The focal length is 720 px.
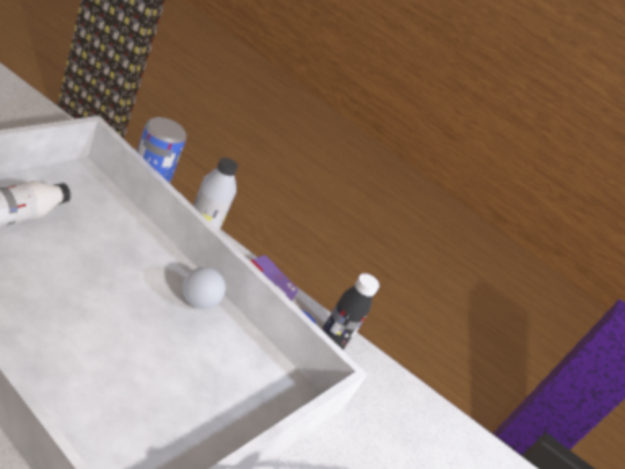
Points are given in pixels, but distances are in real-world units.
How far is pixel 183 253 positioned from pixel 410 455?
442 mm

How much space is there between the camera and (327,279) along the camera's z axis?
267.9 cm

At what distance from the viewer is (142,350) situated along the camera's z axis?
90.9cm

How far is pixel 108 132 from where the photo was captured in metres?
1.13

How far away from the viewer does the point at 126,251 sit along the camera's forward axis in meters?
1.04

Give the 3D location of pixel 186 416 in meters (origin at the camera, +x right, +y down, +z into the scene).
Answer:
(-0.153, 0.220, 0.859)

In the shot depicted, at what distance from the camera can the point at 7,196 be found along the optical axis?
37.37 inches

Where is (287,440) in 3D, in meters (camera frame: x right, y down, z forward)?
(-0.030, 0.248, 0.859)

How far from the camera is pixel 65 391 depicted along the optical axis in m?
0.81

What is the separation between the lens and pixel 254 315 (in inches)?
40.51

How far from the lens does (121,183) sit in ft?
3.75

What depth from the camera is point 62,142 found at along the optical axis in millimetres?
1115

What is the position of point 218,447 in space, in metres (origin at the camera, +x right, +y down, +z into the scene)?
(-0.111, 0.253, 0.844)
